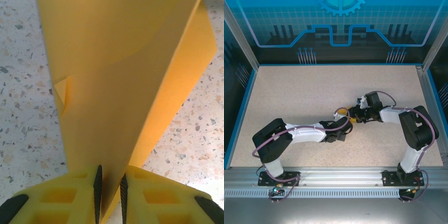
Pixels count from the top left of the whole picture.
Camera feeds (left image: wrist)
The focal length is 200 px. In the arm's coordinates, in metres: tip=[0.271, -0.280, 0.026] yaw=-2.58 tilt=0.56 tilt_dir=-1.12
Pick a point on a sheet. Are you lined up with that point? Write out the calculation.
Sheet: at (118, 59)
Going straight down, the gripper lands at: (110, 174)
Error right in the picture ≈ 0.005 m
Error up in the picture ≈ 0.061 m
Picture right, in the arm's axes = (cos(yaw), sin(yaw)) = (cos(-2.58), sin(-2.58)) = (-0.846, -0.533)
Picture up, in the arm's axes = (-sin(yaw), cos(yaw)) = (0.533, -0.846)
Move = error right · picture right + error up · picture up = 0.005 · (-0.846, -0.533) + 0.061 · (0.533, -0.846) = (0.028, -0.054) m
New position = tip + move = (0.271, -0.280) + (0.028, -0.054) = (0.299, -0.334) m
Distance to move = √(0.028² + (-0.054)²) = 0.061 m
Lined up (within 0.02 m)? 0.061 ≥ 0.02, so no
